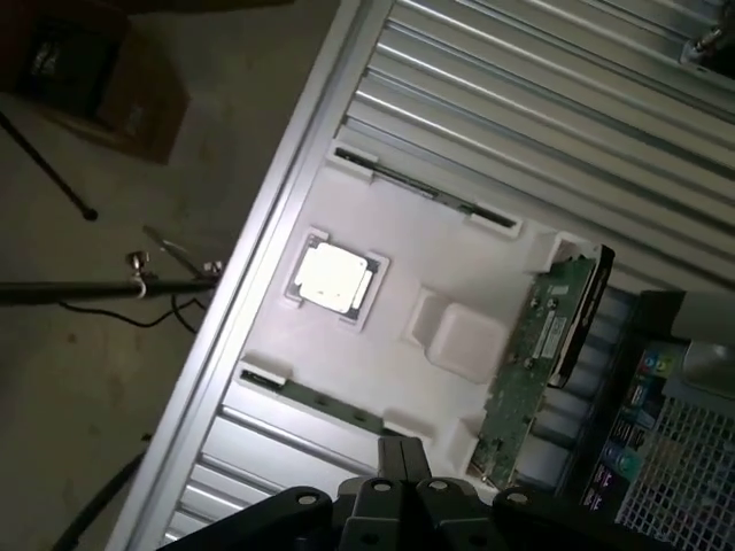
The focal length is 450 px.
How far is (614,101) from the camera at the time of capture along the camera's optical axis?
344 millimetres

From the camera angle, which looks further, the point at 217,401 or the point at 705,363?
the point at 217,401

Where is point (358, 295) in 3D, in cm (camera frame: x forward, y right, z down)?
(32.2, -0.5, 1.0)

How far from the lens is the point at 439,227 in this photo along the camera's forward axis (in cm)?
33.3

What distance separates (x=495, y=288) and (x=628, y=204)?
0.409 feet

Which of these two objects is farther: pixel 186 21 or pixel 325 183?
pixel 186 21

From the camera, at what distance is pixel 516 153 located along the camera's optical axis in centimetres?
34.4

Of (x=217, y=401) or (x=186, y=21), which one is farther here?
(x=186, y=21)

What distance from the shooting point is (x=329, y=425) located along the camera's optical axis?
33.8cm

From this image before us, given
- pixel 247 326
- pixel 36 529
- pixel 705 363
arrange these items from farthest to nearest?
pixel 36 529 → pixel 247 326 → pixel 705 363

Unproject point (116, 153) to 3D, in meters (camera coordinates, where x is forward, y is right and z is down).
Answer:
(1.214, -0.677, -0.346)

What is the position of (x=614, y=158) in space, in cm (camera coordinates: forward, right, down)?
(34.4, 19.1, -9.4)

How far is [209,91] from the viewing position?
1.212 meters

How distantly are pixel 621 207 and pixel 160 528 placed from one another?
427 mm

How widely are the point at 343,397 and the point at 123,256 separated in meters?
1.088

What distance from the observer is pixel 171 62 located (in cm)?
121.9

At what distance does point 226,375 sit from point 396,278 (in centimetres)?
14.7

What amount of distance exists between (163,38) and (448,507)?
1.448 meters

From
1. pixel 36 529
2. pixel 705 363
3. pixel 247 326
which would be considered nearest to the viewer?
pixel 705 363

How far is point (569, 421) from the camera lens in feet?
1.125

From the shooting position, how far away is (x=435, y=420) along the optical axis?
33.3cm

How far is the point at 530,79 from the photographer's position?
34.4 cm

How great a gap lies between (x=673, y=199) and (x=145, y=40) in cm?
102.8
